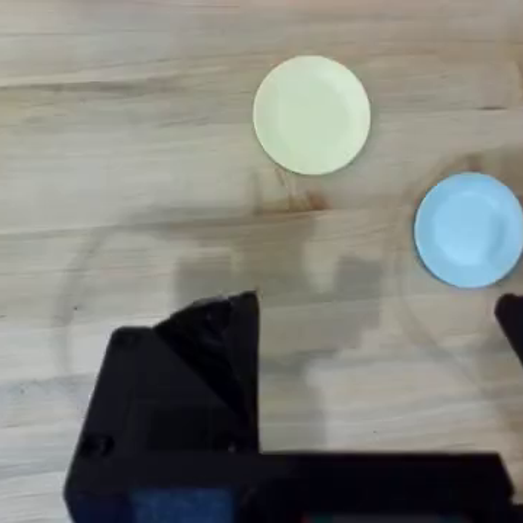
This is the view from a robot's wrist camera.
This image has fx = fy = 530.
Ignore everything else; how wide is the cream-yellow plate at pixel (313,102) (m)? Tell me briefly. 0.113 m wide.
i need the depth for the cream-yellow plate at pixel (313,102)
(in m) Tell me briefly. Depth: 0.514 m.
